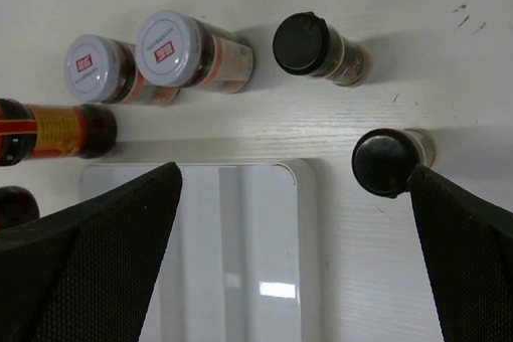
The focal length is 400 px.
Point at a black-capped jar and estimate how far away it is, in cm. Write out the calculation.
Pixel: (308, 47)
Edge pixels: (305, 74), (337, 31)
Size in pixels = sqrt((337 - 305)^2 + (74 - 31)^2) = 54 px
Real size ≈ 3.7 cm
Distance from the camera = focal length * real size / size in pixels = 400 * 3.7 / 54 = 27.4 cm
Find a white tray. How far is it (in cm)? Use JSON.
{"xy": [236, 299], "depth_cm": 39.0}
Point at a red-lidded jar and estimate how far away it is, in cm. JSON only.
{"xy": [17, 131], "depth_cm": 36.3}
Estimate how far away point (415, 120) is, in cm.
32.6
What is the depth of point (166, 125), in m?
0.435
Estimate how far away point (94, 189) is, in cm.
44.2
